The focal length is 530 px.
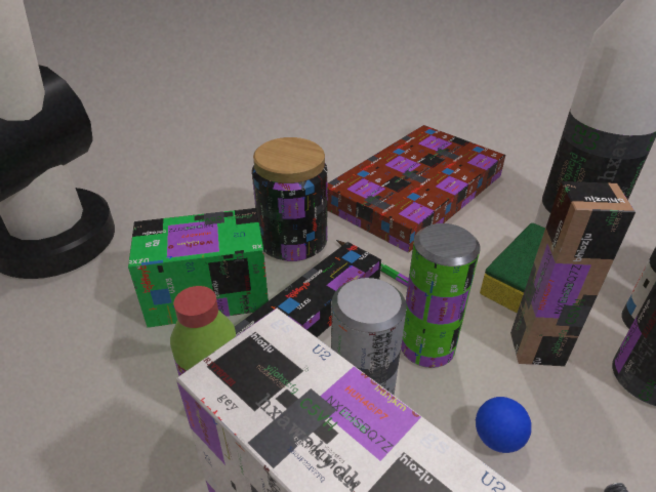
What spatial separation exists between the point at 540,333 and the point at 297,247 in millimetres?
264

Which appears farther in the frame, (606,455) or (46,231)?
(46,231)

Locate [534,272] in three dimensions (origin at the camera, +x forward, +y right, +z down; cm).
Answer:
(46.2, 18.1, 2.3)

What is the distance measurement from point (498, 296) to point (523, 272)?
0.116 feet

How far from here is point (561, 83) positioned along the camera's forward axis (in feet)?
3.325

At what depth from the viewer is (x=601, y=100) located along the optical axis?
0.514 m

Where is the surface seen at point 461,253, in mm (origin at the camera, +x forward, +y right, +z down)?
(411, 104, 6)

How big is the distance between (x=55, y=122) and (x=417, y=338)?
0.414 meters

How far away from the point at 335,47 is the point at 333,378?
1052 millimetres

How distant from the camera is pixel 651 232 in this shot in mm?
653

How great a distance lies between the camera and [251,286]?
0.520 meters

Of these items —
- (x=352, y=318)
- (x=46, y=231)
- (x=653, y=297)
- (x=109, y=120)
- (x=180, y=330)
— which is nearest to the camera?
(x=352, y=318)

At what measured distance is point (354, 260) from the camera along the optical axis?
55.3cm

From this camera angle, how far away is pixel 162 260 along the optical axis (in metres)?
0.481

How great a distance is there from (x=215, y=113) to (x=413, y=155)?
14.74 inches

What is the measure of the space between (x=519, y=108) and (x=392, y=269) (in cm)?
51.0

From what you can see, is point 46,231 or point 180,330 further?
point 46,231

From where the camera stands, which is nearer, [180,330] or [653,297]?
[180,330]

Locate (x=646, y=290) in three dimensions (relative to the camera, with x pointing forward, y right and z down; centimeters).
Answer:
(49.9, 30.2, 4.2)

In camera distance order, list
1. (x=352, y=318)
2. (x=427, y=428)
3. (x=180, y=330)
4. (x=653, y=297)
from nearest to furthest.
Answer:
(x=427, y=428)
(x=352, y=318)
(x=180, y=330)
(x=653, y=297)

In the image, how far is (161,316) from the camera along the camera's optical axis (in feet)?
1.709

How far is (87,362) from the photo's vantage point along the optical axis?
49.4 cm

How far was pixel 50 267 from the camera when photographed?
573 millimetres
